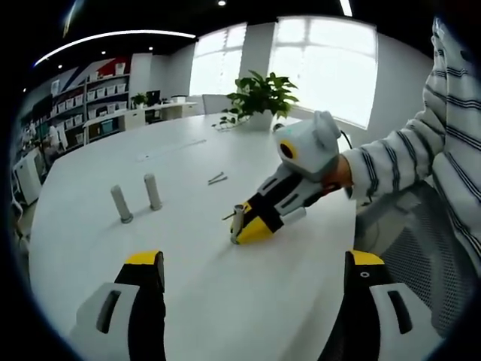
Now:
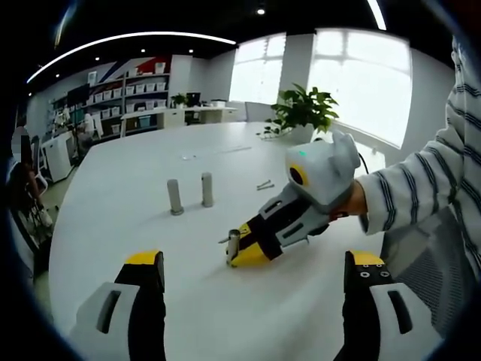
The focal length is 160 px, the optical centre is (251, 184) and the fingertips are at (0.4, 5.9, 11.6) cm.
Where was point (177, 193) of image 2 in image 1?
[123, 200]
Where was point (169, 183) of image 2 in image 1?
[113, 190]
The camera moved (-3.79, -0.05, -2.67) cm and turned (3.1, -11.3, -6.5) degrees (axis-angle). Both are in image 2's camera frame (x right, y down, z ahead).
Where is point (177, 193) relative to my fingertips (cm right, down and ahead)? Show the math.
Same point in image 1: (123, 200)
Lens distortion: too large to triangulate
Depth ≈ 25.5 cm
Right of the camera ≈ -12.7 cm
Down from the camera ≈ 1.7 cm
From the fingertips = (right, down, depth) - fingertips = (-12.7, 1.7, 25.5) - (0.4, 5.9, 11.6) = (-13.1, -4.2, 13.9) cm
Would closing now pinch that exact spot? no
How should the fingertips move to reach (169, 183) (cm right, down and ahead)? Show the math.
Same point in image 1: (113, 190)
Lens distortion: too large to triangulate
Depth ≈ 24.2 cm
Right of the camera ≈ -13.7 cm
Down from the camera ≈ -0.2 cm
From the fingertips = (right, down, depth) - fingertips = (-13.7, -0.2, 24.2) - (0.4, 5.9, 11.6) = (-14.1, -6.1, 12.6) cm
Would closing now pinch that exact spot? no
